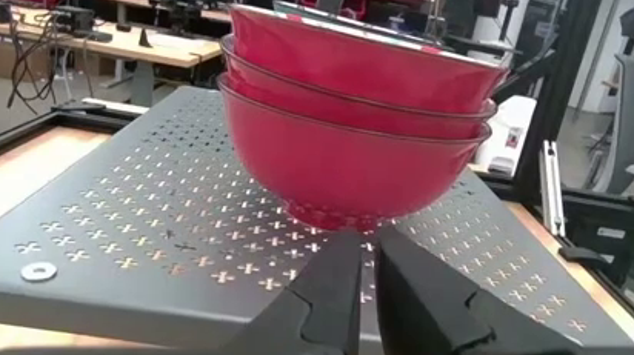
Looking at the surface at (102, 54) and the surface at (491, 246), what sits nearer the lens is the surface at (491, 246).
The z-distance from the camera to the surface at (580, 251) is 62.9 cm.
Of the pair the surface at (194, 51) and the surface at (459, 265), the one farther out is the surface at (194, 51).
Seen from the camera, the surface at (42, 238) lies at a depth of 17.0 cm.
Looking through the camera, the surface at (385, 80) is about 15.9 cm away.
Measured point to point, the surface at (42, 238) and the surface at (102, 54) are 198.4 cm apart.
